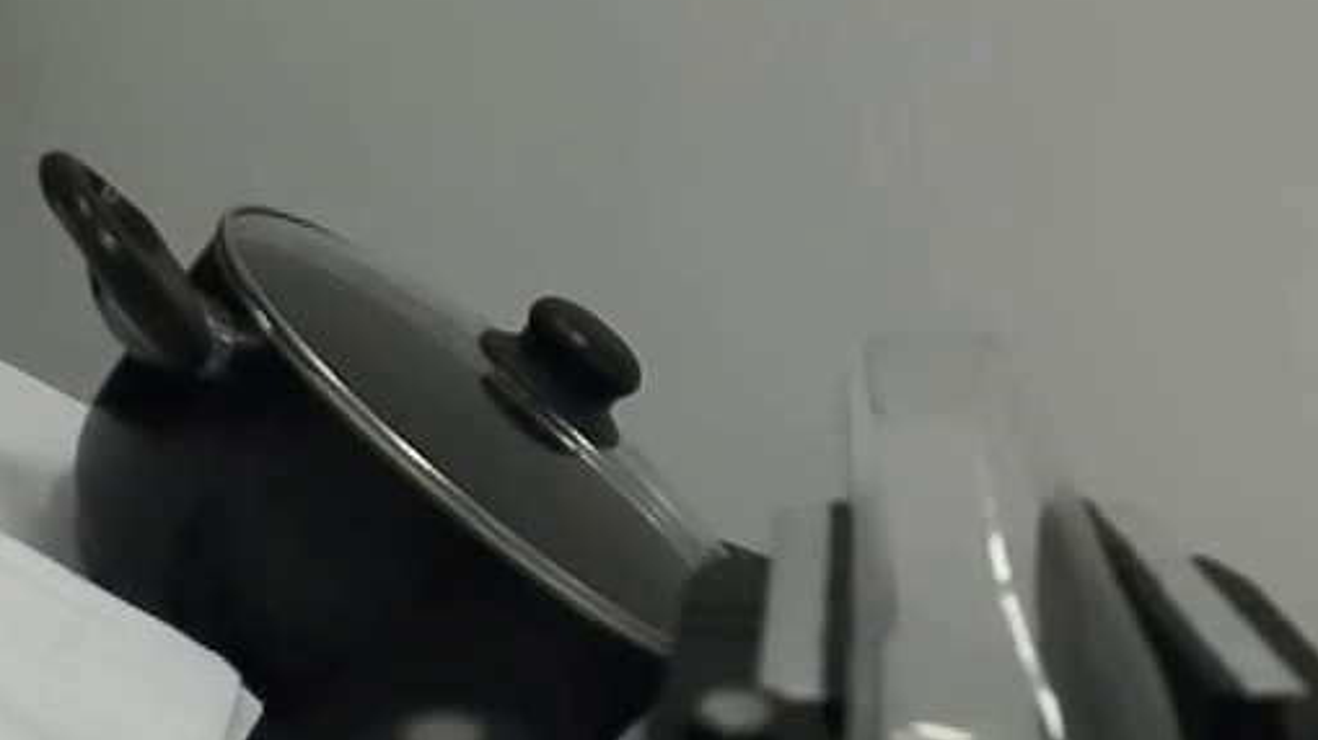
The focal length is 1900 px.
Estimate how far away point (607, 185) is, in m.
1.04
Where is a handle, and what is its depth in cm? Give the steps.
Position in the image: (154, 306)
Opposite edges: (42, 156), (204, 371)
Span in pixels = sqrt((204 - 42)^2 + (371 - 156)^2) = 269 px
Physical span ≈ 7.8 cm
Depth = focal length * physical span / span in pixels = 1900 * 7.8 / 269 = 55.1 cm
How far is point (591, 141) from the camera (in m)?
1.05
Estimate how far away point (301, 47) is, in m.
1.15
